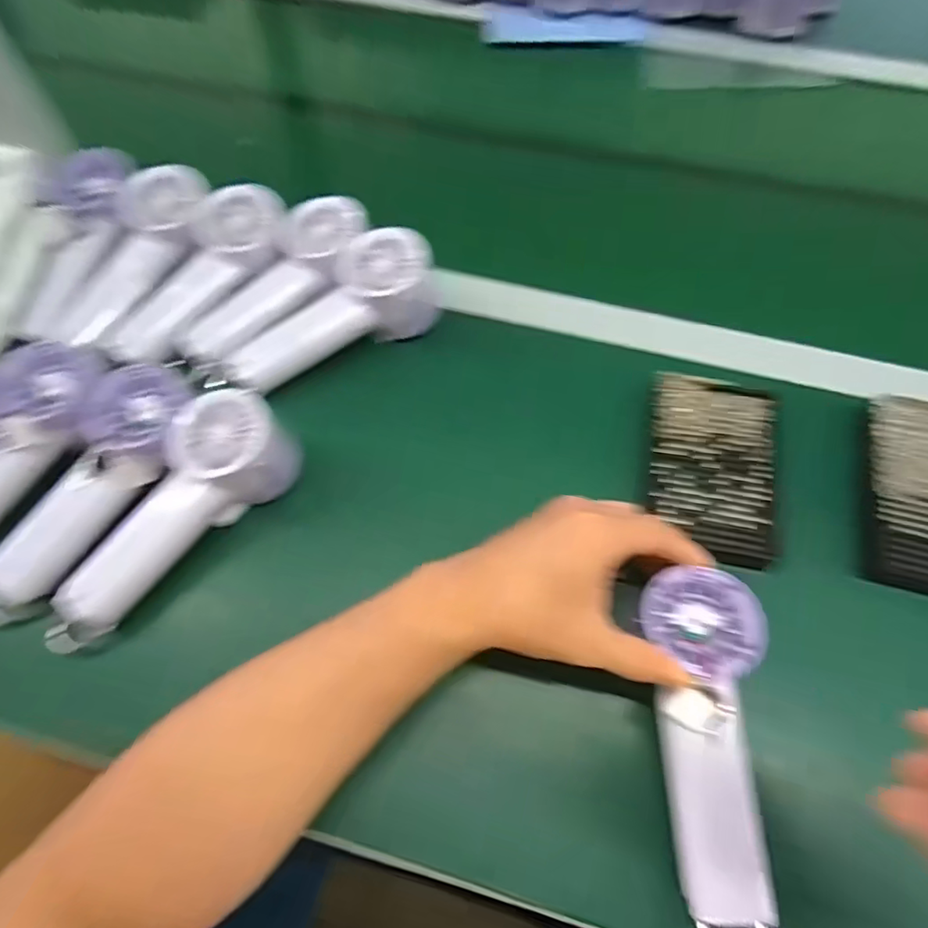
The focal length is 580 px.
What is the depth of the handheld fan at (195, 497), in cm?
40.2
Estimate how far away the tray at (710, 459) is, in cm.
41.9
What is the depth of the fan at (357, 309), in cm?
46.7
